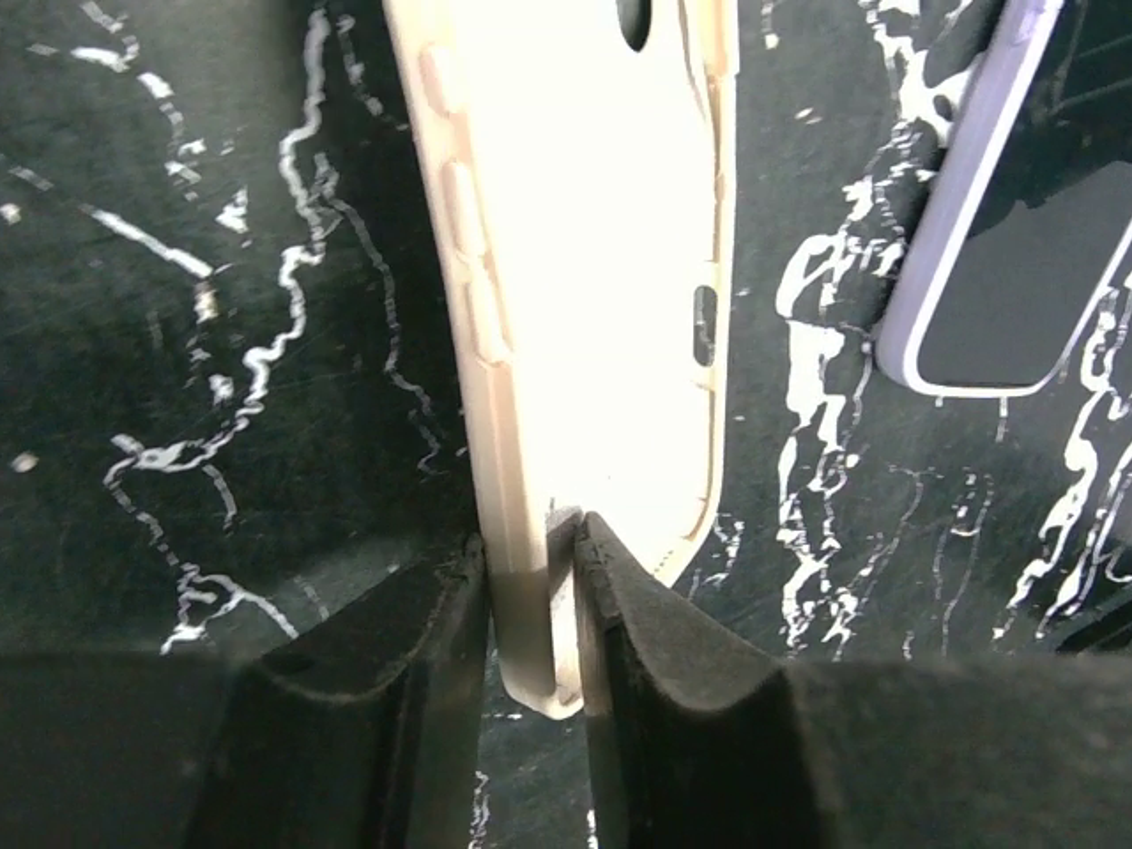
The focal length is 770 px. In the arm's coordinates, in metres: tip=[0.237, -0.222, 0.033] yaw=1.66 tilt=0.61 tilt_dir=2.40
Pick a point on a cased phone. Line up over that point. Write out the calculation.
Cased phone: pixel (568, 98)
Spot straight below the gripper: (491, 479)
Error right in the image ≈ 0.011 m
Error up in the image ≈ 0.075 m
Image right, in the arm's axes = (cos(yaw), sin(yaw)) = (cos(1.66), sin(1.66)) = (-0.089, 0.996)
Image up, in the arm's axes = (-sin(yaw), cos(yaw)) = (-0.996, -0.089)
Move = error right × image right + error up × image up = 0.011 × (-0.089, 0.996) + 0.075 × (-0.996, -0.089) = (-0.076, 0.004) m
Goal = tip + move = (0.237, -0.222) + (-0.076, 0.004) = (0.161, -0.218) m
Length of the move = √((-0.076)² + 0.004²) = 0.076 m
Lined up to begin with (within 0.02 m)? 0.076 ≥ 0.02, so no
